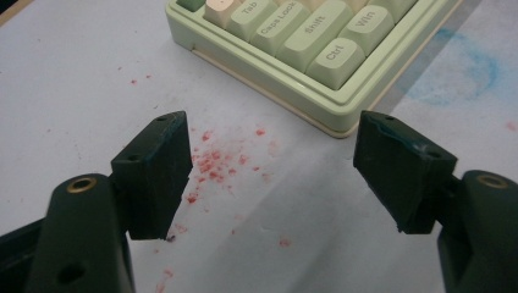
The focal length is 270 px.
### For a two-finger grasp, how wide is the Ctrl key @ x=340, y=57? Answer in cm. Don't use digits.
Two centimetres.

